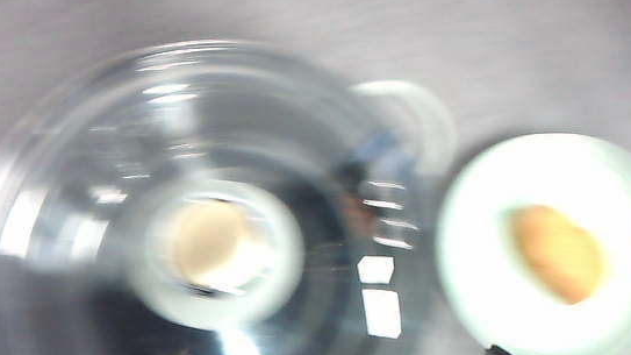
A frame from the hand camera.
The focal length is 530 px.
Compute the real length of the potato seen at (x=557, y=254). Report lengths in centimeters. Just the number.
8.8
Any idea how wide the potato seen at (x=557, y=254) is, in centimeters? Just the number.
5.3
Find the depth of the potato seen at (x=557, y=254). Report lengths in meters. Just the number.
0.409
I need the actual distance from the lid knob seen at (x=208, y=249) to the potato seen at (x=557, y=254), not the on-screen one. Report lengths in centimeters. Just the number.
28.8
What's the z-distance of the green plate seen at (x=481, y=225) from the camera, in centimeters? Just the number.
46.2
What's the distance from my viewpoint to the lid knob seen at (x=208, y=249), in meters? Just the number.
0.225
